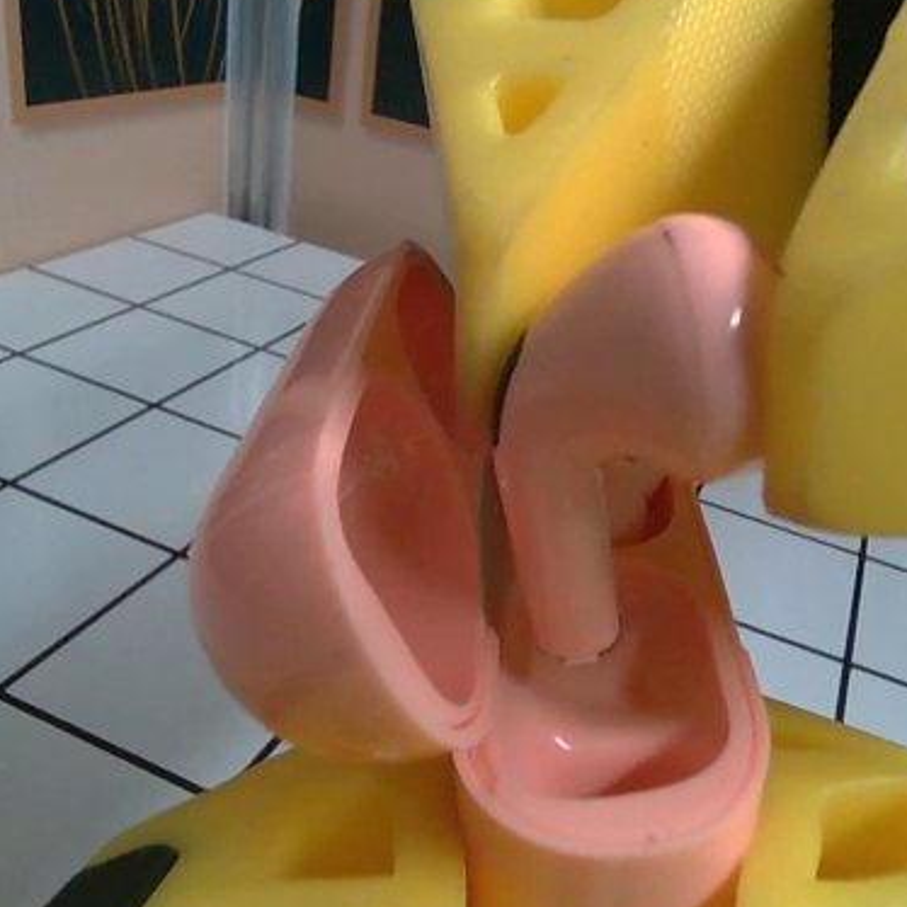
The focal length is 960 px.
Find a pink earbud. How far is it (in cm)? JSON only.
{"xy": [639, 379], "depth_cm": 5.1}
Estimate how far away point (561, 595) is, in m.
0.064
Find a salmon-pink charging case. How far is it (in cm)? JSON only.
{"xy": [600, 782], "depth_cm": 6.9}
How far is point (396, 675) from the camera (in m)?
0.060
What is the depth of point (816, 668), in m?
0.448
